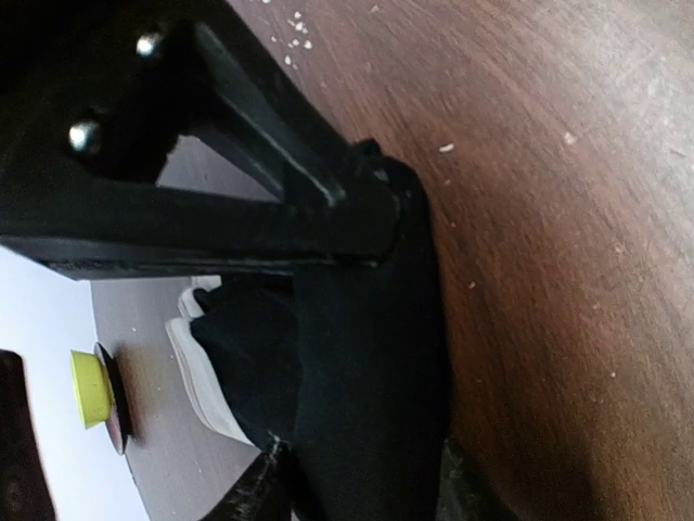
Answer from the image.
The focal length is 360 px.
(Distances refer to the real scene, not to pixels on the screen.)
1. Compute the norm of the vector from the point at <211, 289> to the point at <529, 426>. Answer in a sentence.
distance from the point at <211, 289> to the point at <529, 426> is roughly 14.9 centimetres
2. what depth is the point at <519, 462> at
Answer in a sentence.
The depth of the point at <519, 462> is 8.1 centimetres.
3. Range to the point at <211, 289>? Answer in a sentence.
The point at <211, 289> is at a depth of 17.0 centimetres.
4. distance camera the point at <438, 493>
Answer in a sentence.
The camera's distance to the point at <438, 493> comes out to 8.4 centimetres.
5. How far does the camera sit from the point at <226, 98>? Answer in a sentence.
The depth at the point at <226, 98> is 7.1 centimetres.
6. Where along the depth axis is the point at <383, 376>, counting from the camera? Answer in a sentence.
The point at <383, 376> is at a depth of 8.3 centimetres.
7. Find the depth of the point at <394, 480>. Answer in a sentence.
The depth of the point at <394, 480> is 8.1 centimetres.
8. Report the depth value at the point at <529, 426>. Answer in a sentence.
By my estimate, the point at <529, 426> is 8.0 centimetres from the camera.
